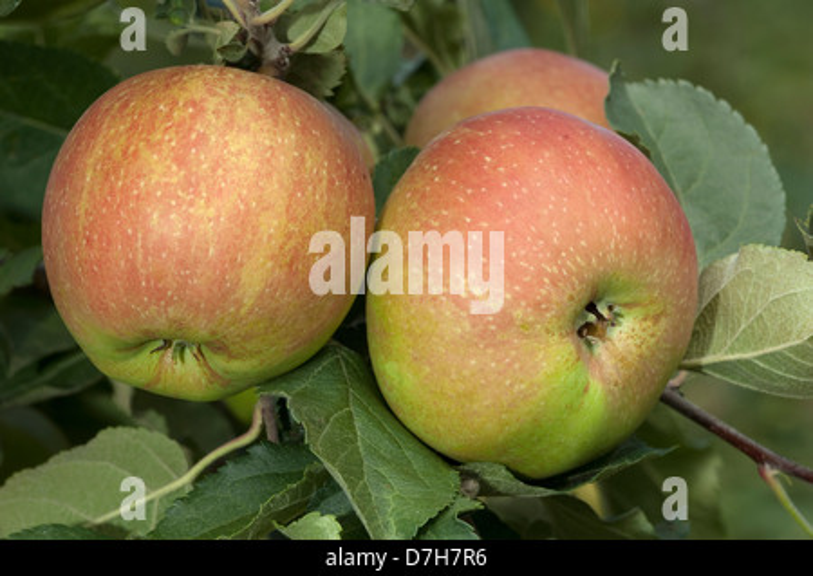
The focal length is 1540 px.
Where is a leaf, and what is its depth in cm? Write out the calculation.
Location: (562, 483)
Opposite edges: (472, 486), (669, 450)
Span in the image = √((669 - 472)² + (486 - 450)²) = 200 px
Actual span ≈ 4.3 cm
Distance from the camera = focal length × actual span / span in the image = 1540 × 4.3 / 200 = 33.1 cm
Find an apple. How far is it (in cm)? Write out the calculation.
Location: (551, 295)
Opposite edges: (501, 461), (573, 118)
Span in the image = √((573 - 501)² + (461 - 118)²) = 350 px
Actual span ≈ 7.4 cm
Distance from the camera = focal length × actual span / span in the image = 1540 × 7.4 / 350 = 32.6 cm
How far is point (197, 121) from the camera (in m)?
0.314
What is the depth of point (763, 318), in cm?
35.5
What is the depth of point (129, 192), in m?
0.310
